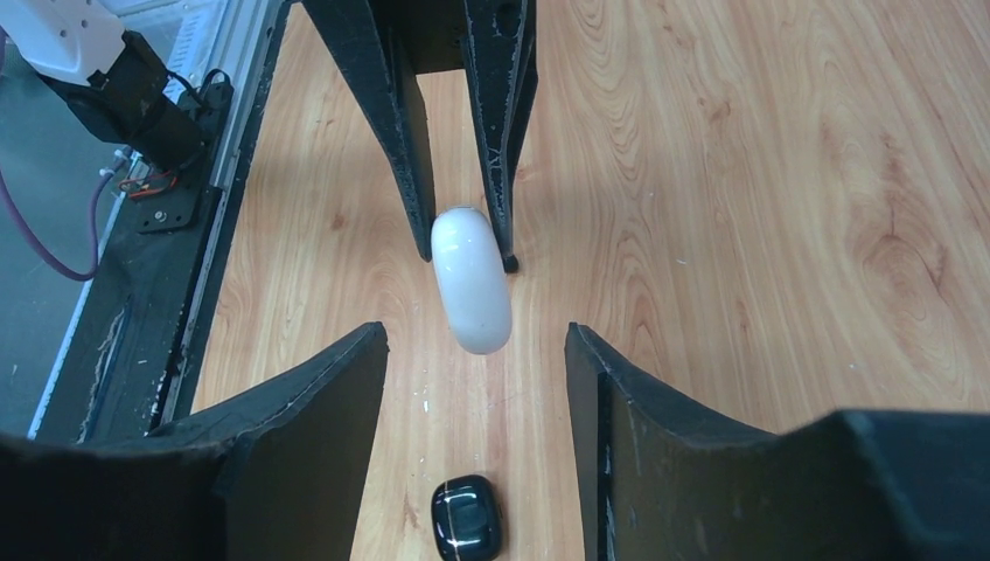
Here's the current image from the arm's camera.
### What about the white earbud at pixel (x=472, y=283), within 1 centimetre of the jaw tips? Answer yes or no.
No.

